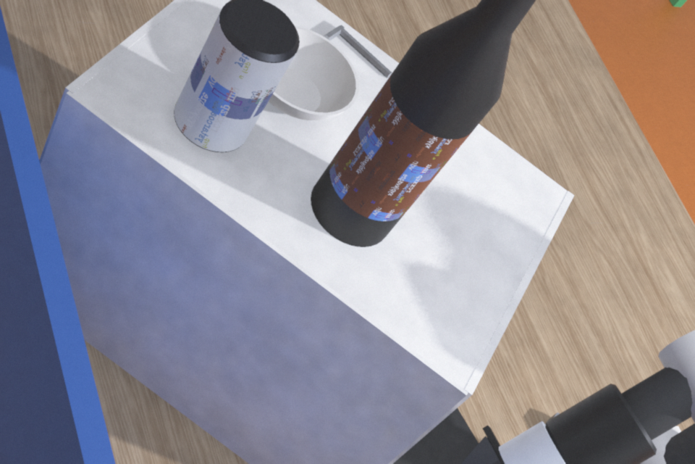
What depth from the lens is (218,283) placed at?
0.93 metres

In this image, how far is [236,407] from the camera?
1.03 meters

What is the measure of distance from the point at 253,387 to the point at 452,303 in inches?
8.20

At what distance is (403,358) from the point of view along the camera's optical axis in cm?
88.1

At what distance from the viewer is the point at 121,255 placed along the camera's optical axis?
967 millimetres

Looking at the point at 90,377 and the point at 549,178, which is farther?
the point at 549,178

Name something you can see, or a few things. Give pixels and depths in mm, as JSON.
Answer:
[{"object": "hex key", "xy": [358, 48], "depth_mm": 1051}]

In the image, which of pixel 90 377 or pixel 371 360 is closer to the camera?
pixel 90 377

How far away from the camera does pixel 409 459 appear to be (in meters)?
1.17

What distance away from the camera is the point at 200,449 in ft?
3.50

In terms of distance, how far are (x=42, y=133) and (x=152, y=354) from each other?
0.32 m

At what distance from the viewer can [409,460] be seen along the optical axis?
1.17 metres

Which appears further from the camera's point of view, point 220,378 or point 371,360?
point 220,378

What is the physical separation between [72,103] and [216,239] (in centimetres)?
16.0

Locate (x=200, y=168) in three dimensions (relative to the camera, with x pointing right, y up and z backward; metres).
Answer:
(-0.120, 0.052, -0.886)

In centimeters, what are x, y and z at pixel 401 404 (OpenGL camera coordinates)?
(4.6, -14.7, -91.8)

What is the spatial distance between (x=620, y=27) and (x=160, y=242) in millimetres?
2908

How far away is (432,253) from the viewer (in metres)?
0.95
